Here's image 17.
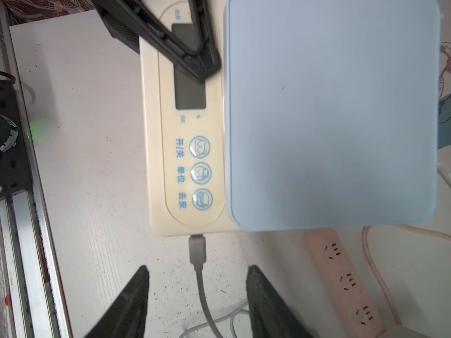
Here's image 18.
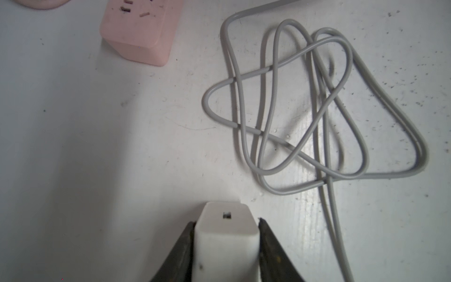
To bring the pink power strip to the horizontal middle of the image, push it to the right.
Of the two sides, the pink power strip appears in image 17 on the right.
